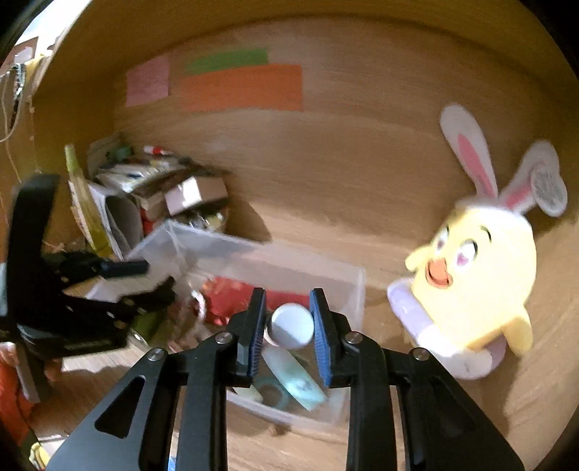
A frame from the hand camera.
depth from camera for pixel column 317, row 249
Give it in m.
0.35
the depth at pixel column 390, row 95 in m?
0.19
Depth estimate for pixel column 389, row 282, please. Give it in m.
0.30
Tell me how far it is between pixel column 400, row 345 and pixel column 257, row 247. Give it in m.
0.20
